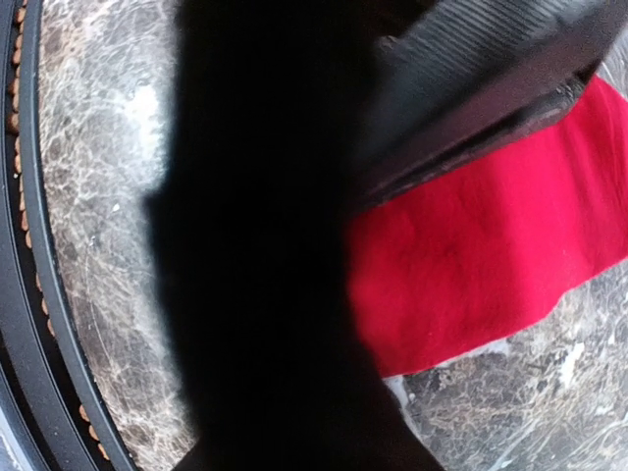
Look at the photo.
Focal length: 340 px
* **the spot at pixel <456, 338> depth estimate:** 9.0 centimetres
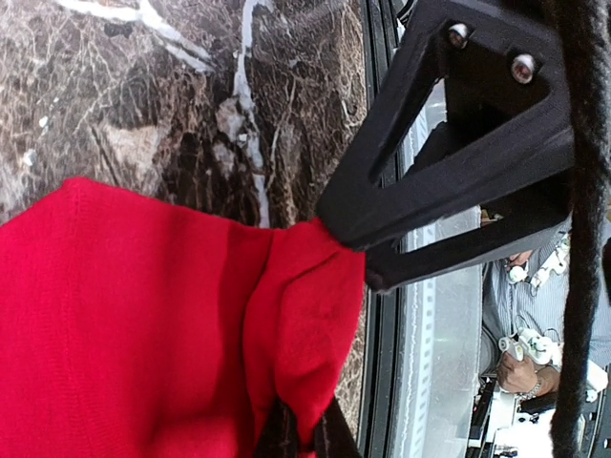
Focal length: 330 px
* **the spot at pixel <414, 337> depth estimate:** 20.6 centimetres
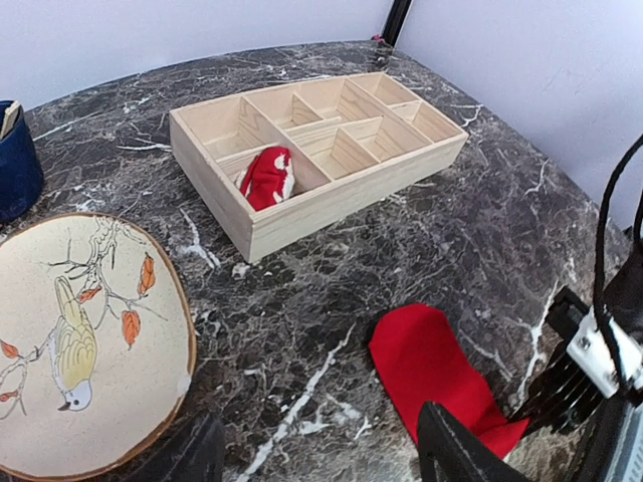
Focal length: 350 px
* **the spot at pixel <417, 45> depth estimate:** 74.3 centimetres
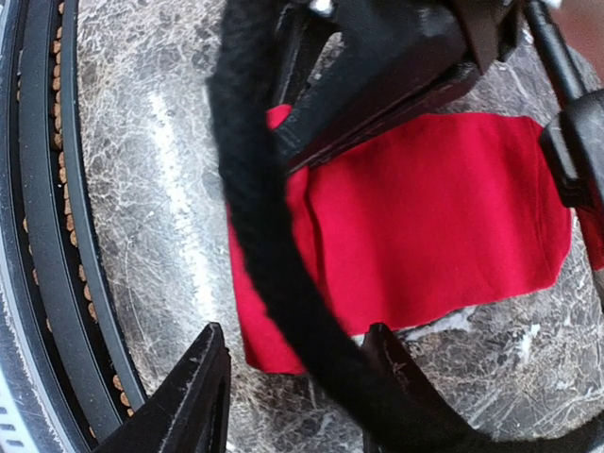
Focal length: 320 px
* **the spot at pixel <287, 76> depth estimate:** 9.7 centimetres
